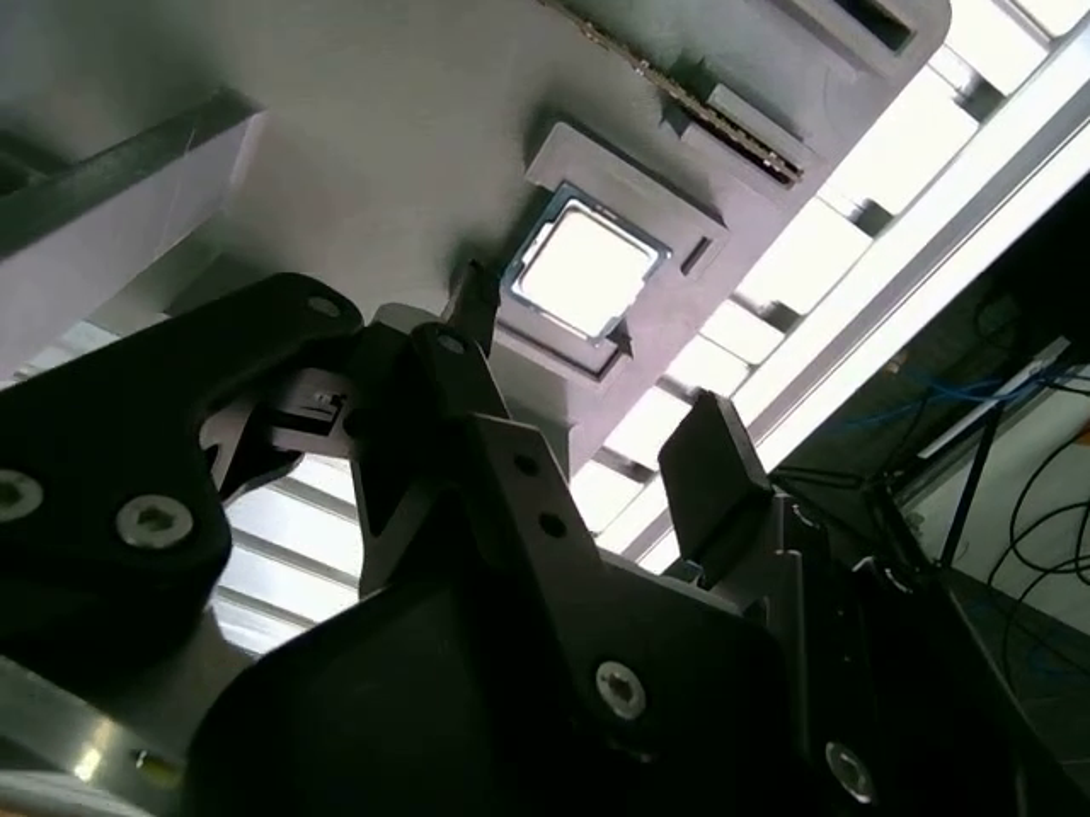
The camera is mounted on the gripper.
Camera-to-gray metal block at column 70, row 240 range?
Around 0.117 m.
